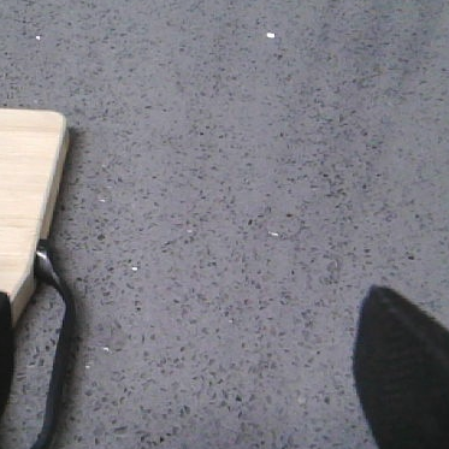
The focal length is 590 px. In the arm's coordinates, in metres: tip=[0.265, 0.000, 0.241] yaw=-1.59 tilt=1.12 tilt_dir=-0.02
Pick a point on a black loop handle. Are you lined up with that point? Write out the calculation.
Black loop handle: at (58, 366)
Where the gripper would land if lowered straight down: below the picture
Offset right in the picture ~ -0.056 m
Offset up in the picture ~ 0.049 m
Picture right, in the arm's axes = (cos(yaw), sin(yaw)) = (cos(-1.59), sin(-1.59)) = (-0.019, -1.000)
Picture up, in the arm's axes = (-sin(yaw), cos(yaw)) = (1.000, -0.019)
Move = offset right * picture right + offset up * picture up = -0.056 * (-0.019, -1.000) + 0.049 * (1.000, -0.019) = (0.050, 0.055) m
New position = tip + move = (0.265, 0.000) + (0.050, 0.055) = (0.315, 0.055) m
Length of the move = sqrt(0.050**2 + 0.055**2) = 0.074 m
Lined up (within 0.02 m)? 0.074 >= 0.02, so no
